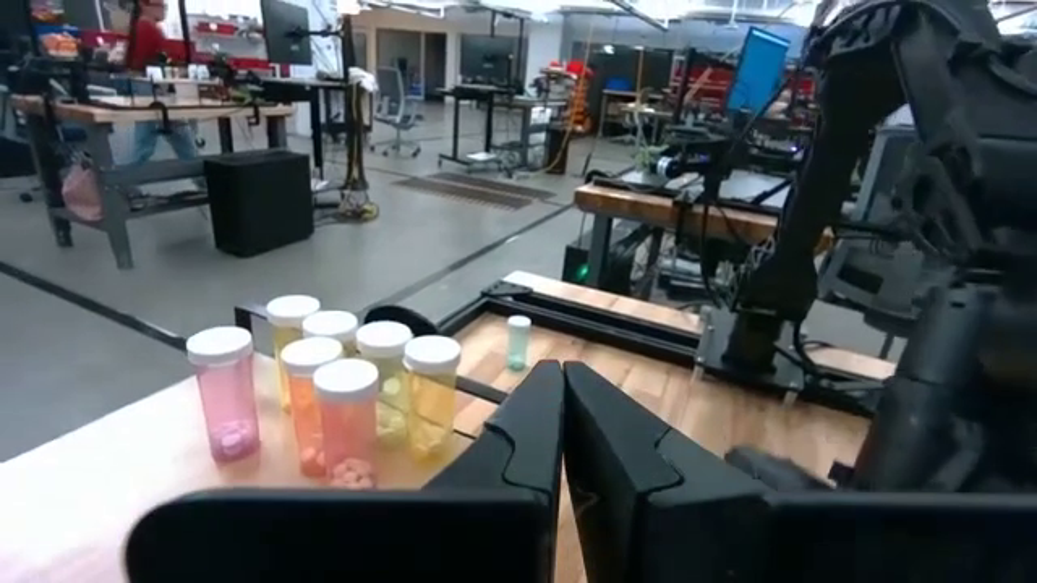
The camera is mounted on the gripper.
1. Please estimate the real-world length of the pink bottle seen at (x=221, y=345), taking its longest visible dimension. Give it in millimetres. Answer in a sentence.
My estimate is 66 mm.
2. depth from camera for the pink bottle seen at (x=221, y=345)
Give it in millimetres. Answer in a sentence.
It's about 239 mm away.
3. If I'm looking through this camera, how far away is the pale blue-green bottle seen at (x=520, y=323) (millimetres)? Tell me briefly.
626 mm, roughly.
